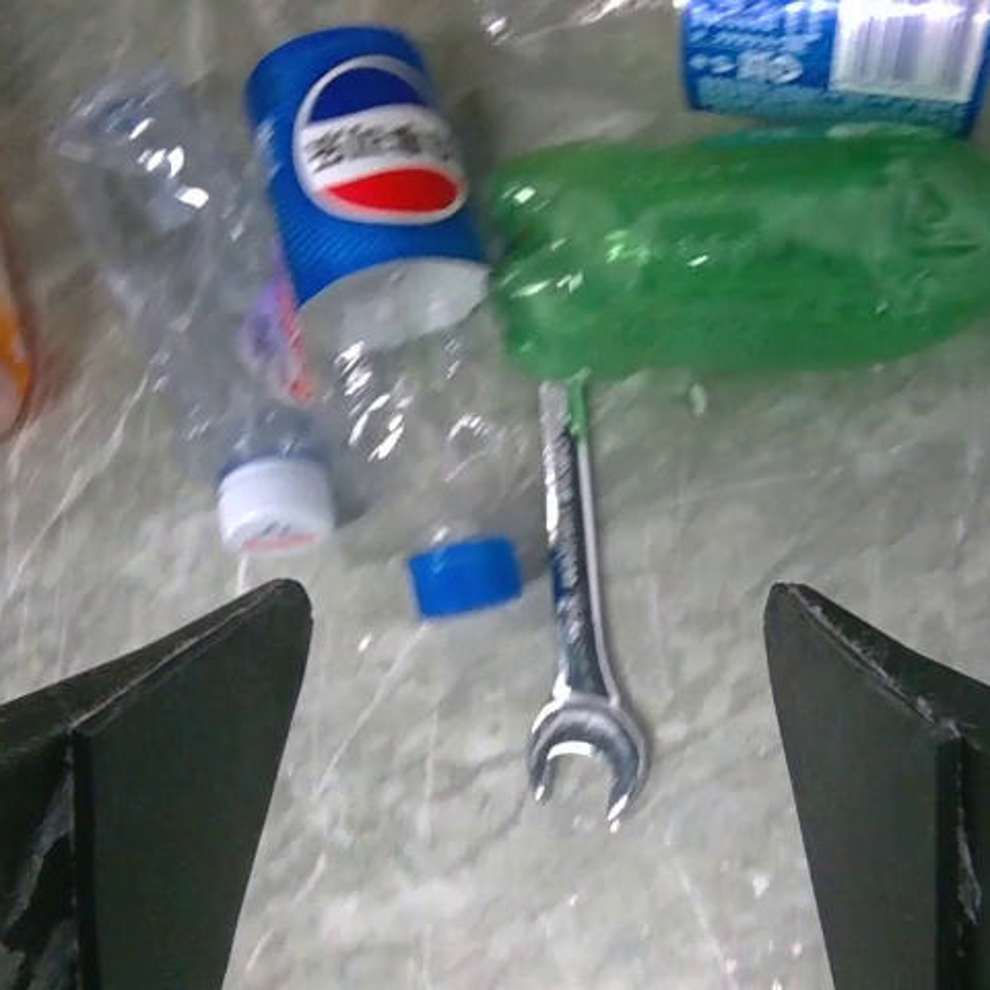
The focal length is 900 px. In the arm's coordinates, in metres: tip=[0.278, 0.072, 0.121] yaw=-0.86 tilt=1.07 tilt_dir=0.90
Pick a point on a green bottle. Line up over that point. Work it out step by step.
Green bottle: at (797, 248)
Spot straight below the gripper: (685, 619)
Error right in the image: about 0.040 m
Error up in the image: about 0.085 m
Image right, in the arm's axes = (cos(yaw), sin(yaw)) = (cos(-0.86), sin(-0.86)) = (0.652, -0.758)
Image up, in the arm's axes = (-sin(yaw), cos(yaw)) = (0.758, 0.652)
Move = error right * image right + error up * image up = 0.040 * (0.652, -0.758) + 0.085 * (0.758, 0.652) = (0.091, 0.025) m
New position = tip + move = (0.278, 0.072) + (0.091, 0.025) = (0.369, 0.097) m
Length of the move = sqrt(0.091^2 + 0.025^2) = 0.094 m
Lined up already (within 0.02 m)? 0.094 >= 0.02, so no
